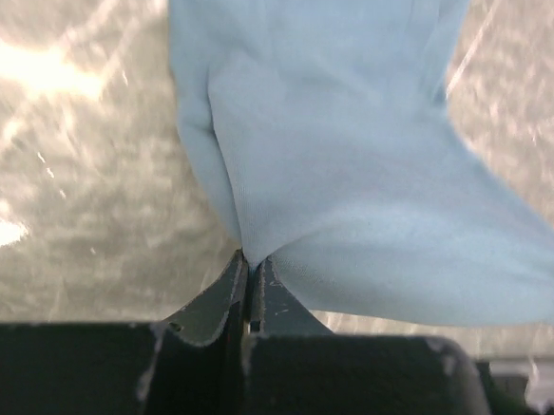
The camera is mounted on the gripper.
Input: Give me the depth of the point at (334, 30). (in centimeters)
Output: 30.4 cm or so.
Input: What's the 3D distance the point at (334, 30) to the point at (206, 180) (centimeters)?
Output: 16.5 cm
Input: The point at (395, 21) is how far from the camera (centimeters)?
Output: The point at (395, 21) sits about 32.8 cm away.
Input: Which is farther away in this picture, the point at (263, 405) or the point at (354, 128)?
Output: Farther: the point at (354, 128)
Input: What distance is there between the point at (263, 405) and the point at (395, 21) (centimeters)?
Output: Straight line: 36.4 cm.
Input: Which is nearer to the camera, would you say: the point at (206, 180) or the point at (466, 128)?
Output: The point at (206, 180).
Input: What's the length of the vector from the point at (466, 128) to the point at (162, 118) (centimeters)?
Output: About 31.8 cm.
